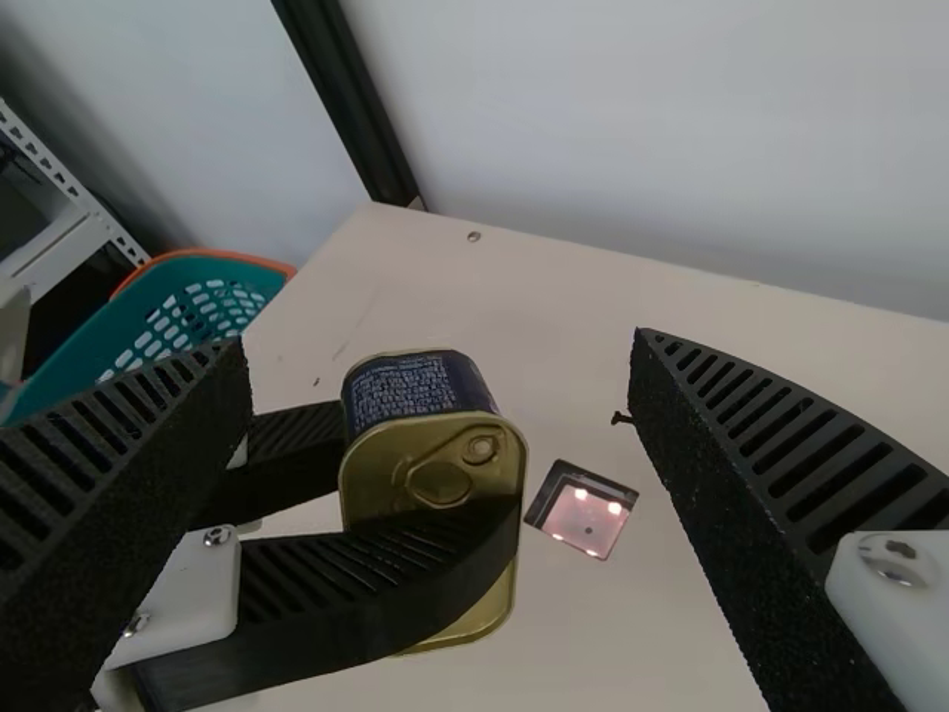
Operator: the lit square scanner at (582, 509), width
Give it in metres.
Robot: 0.061 m
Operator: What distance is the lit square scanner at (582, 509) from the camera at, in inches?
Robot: 15.2 in
